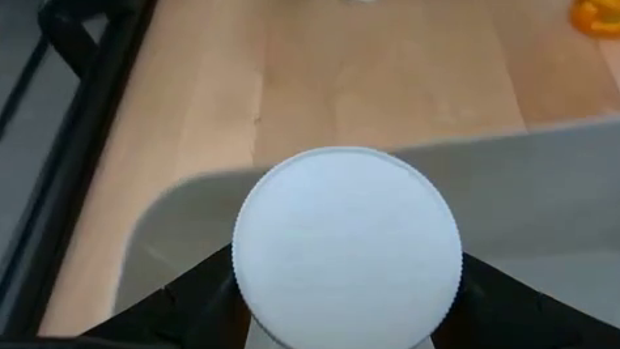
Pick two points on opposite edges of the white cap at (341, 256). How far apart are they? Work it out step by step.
Physical size ~ 4.4 cm
Edges: (233, 256), (461, 256)
Size in the image = 461 - 233 = 228 px
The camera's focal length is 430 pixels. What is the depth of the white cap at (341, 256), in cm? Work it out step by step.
Distance from the camera = focal length * physical size / size in the image = 430 * 4.4 / 228 = 8.3 cm
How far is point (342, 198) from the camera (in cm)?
8.6
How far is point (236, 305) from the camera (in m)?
0.086
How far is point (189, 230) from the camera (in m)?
0.143
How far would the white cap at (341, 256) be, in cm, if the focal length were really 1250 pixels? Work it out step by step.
Distance from the camera = focal length * physical size / size in the image = 1250 * 4.4 / 228 = 24.1 cm
